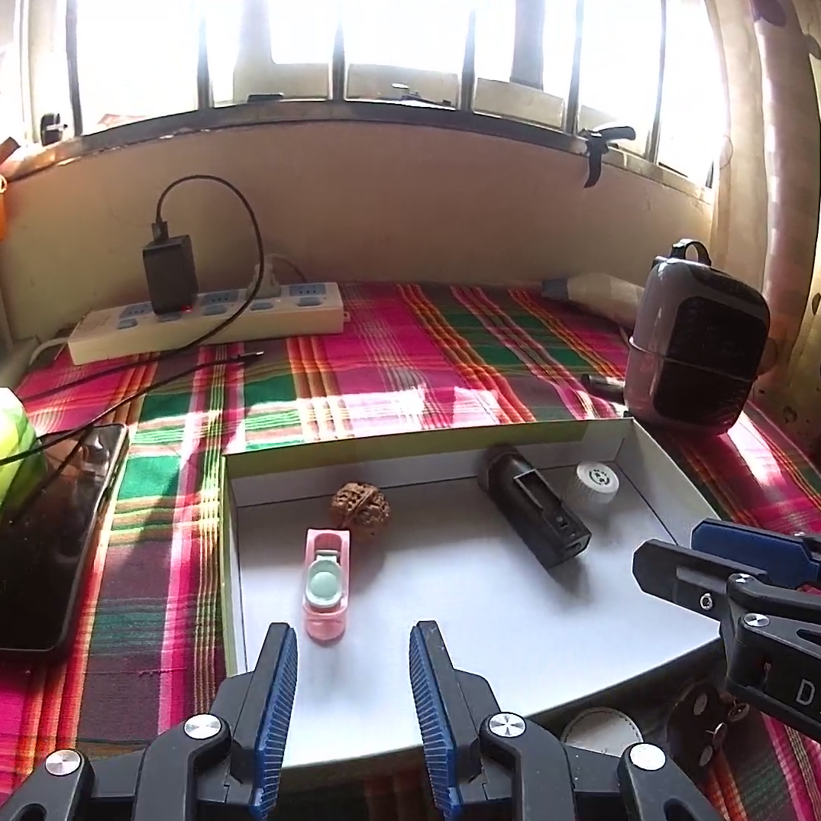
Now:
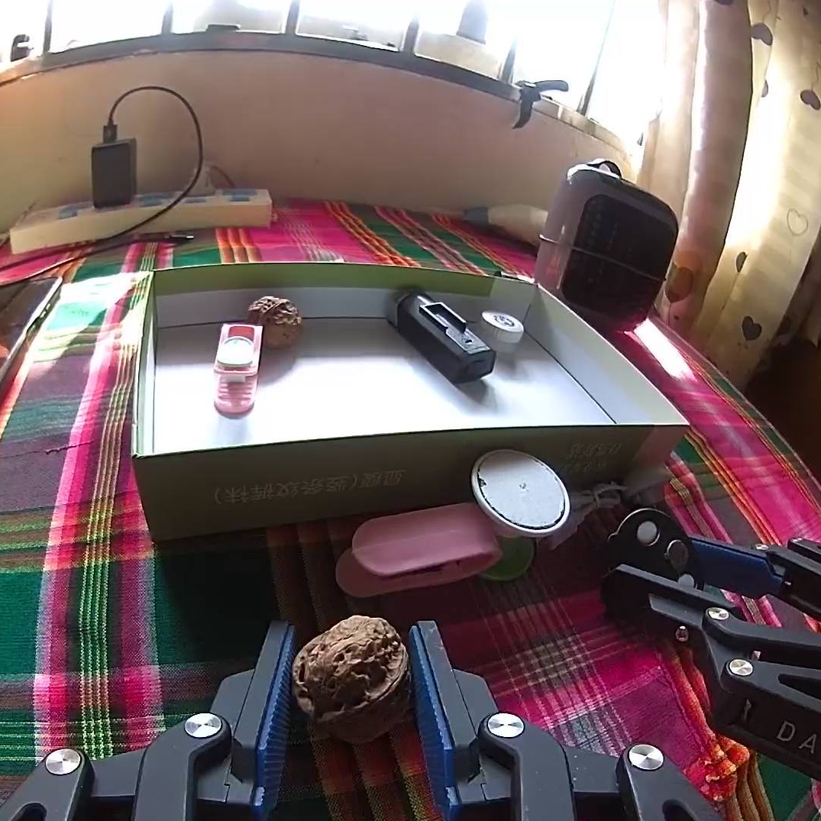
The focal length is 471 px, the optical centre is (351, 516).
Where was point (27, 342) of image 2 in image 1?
[99, 518]
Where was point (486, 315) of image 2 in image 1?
[581, 471]
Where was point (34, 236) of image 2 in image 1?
[94, 348]
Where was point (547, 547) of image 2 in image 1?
hidden
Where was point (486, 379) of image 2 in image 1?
[581, 557]
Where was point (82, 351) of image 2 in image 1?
[160, 536]
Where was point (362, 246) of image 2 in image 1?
[443, 353]
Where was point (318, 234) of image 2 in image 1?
[395, 338]
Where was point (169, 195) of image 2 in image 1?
[233, 297]
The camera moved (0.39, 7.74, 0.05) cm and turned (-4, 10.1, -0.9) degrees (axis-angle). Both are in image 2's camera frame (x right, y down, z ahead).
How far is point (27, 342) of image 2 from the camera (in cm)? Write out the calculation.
Match in image 1: (99, 518)
Lens distortion: too large to triangulate
Estimated depth ≈ 19.3 cm
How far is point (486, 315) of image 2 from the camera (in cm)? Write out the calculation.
Match in image 1: (581, 471)
Lens distortion: too large to triangulate
Estimated depth ≈ 24.9 cm
